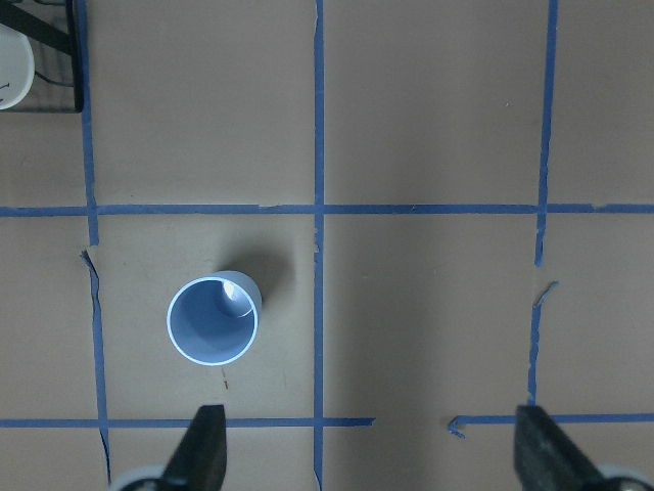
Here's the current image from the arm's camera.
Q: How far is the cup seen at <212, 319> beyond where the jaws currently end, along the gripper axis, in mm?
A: 336 mm
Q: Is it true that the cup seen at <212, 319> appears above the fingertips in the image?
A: yes
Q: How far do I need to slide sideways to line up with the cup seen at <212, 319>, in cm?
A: left by 13.7 cm
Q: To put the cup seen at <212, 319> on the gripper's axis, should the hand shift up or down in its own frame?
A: down
